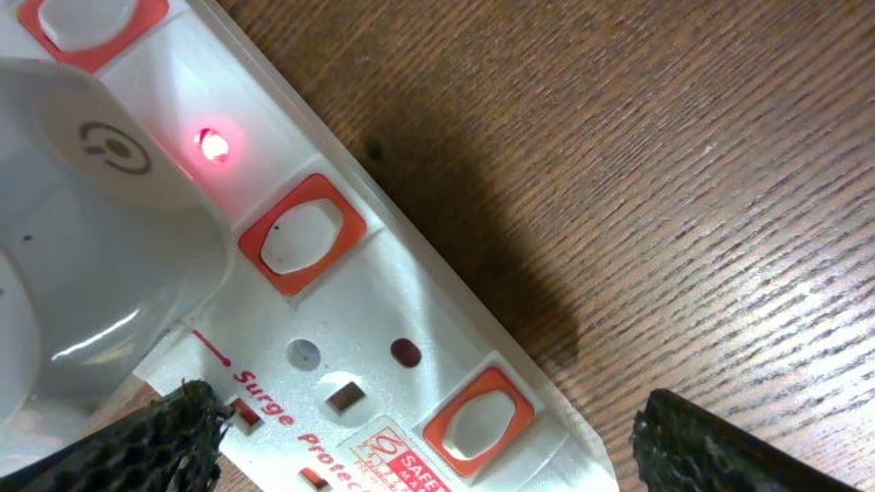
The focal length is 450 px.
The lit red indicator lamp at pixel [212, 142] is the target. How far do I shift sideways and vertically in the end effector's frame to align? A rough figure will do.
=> 2 in left; 2 in up.
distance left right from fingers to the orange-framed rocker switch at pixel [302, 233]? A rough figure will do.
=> 1 in left.
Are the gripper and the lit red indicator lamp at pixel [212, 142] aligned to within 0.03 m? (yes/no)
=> No.
